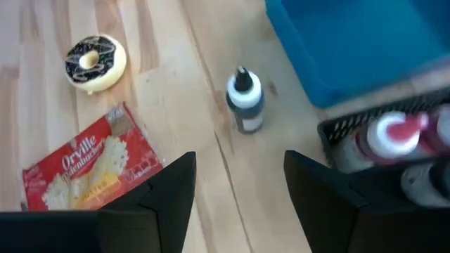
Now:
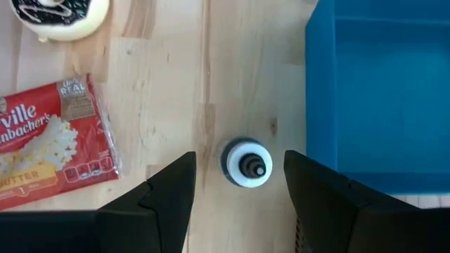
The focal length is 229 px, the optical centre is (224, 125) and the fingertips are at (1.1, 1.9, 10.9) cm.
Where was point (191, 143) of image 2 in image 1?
[212, 124]
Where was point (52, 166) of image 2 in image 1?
[114, 173]
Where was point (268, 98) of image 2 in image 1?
[260, 70]
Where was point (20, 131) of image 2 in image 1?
[88, 157]
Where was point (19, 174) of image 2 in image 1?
[93, 187]
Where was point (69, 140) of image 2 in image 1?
[122, 150]
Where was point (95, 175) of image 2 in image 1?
[147, 171]
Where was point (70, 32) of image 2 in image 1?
[106, 80]
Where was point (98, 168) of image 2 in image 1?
[147, 165]
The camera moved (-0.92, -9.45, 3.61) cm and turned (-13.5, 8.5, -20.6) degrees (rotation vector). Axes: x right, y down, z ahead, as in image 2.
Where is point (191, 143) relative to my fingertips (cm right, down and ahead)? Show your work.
In image 1: (212, 124)
Lens distortion: small
Without the rotation = (212, 124) rotated by (13.5, -8.5, 20.6) degrees = (188, 59)
Disparity in y = 59 - 143 = -84 px
Pixels from centre = 59 - 125 = -66 px
Depth = (focal length * move down - pixels from centre * move ahead) / disparity = (229 * (-9.45) - (-66) * 3.61) / (-84) = (-2164.05 - (-238.26)) / (-84) = -1925.79 / (-84) = 22.9 cm
Right of the camera = (x - centre x) * depth / focal length = (191 - 224) * 22.9 / 229 = -3.3 cm
Down from the camera = (y - centre y) * depth / focal length = (143 - 125) * 22.9 / 229 = 1.8 cm
From the fingertips = (right, down, depth) - fingertips = (-3.3, 1.8, 22.9) - (1.1, 1.9, 10.9) = (-4.4, -0.1, 12.0) cm
Is that point where the fingertips would close? no
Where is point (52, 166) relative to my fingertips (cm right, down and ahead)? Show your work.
In image 1: (114, 173)
Lens distortion: small
Without the rotation = (114, 173) rotated by (13.5, -8.5, 20.6) degrees = (68, 70)
Disparity in y = 70 - 166 = -96 px
Pixels from centre = 70 - 125 = -55 px
Depth = (focal length * move down - pixels from centre * move ahead) / disparity = (229 * (-9.45) - (-55) * 3.61) / (-96) = (-2164.05 - (-198.55)) / (-96) = -1965.5 / (-96) = 20.5 cm
Right of the camera ~ -15.6 cm
Down from the camera ~ 3.7 cm
From the fingertips = (right, down, depth) - fingertips = (-15.6, 3.7, 20.5) - (1.1, 1.9, 10.9) = (-16.7, 1.8, 9.6) cm
Is that point where the fingertips would close? no
